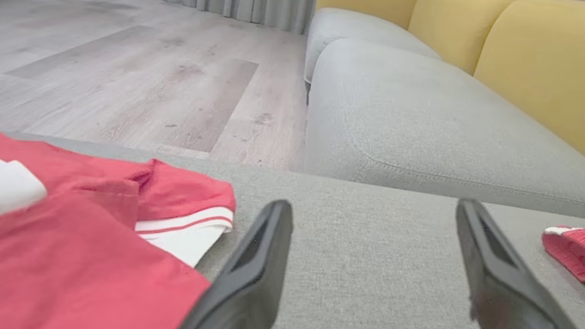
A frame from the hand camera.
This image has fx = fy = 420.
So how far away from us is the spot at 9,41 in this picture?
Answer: Close to 184.2 centimetres.
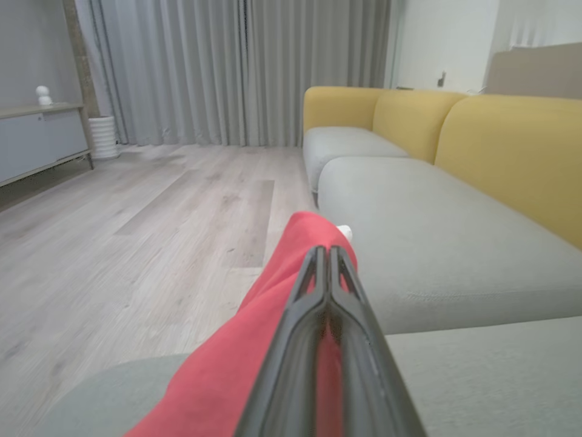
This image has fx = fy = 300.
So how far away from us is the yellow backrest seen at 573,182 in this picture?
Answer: Close to 70.4 centimetres.
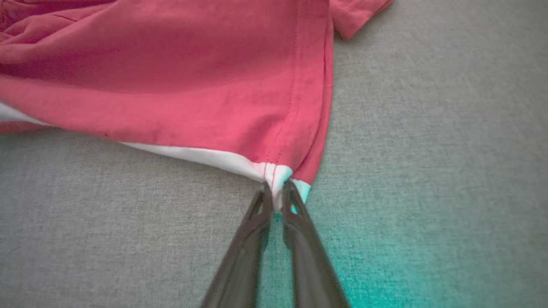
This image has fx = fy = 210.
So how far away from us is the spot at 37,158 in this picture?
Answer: Close to 12.3 centimetres.
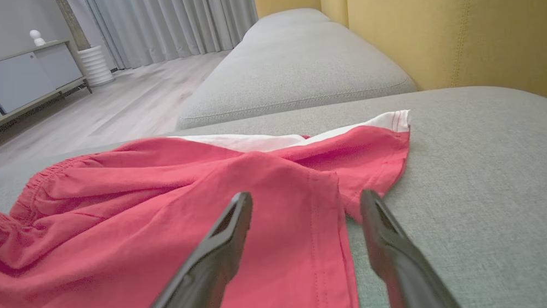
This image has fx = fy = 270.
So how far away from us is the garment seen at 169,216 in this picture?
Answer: Close to 17.0 centimetres.
